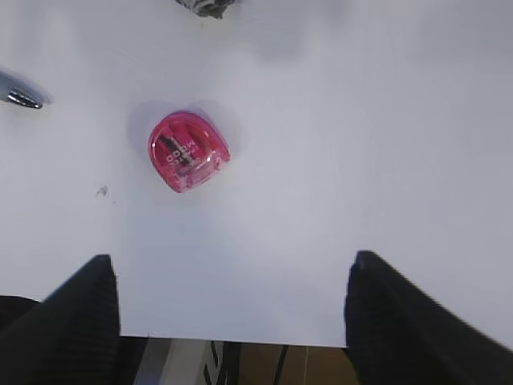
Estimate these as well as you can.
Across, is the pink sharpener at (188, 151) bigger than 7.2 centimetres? no
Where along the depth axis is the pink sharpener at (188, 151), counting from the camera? The pink sharpener at (188, 151) sits about 249 millimetres away.
